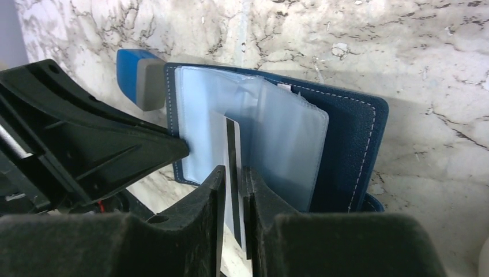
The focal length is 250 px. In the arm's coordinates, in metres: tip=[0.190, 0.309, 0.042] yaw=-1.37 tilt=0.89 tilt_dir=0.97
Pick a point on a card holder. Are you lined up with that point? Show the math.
Card holder: at (357, 111)
Going straight down, the gripper lands at: (234, 170)
Gap right in the image ≈ 0.062 m
Gap up in the image ≈ 0.042 m
Image right, in the arm's axes = (cos(yaw), sin(yaw)) = (cos(-1.37), sin(-1.37)) = (0.199, -0.980)
Image up, in the arm's axes = (-sin(yaw), cos(yaw)) = (0.980, 0.199)
Move = gap right × image right + gap up × image up = 0.062 × (0.199, -0.980) + 0.042 × (0.980, 0.199) = (0.053, -0.052) m
Goal = tip + move = (0.190, 0.309) + (0.053, -0.052) = (0.243, 0.257) m
Length of the move = √(0.053² + (-0.052)²) = 0.074 m
Lined up (within 0.02 m)? 0.074 ≥ 0.02, so no
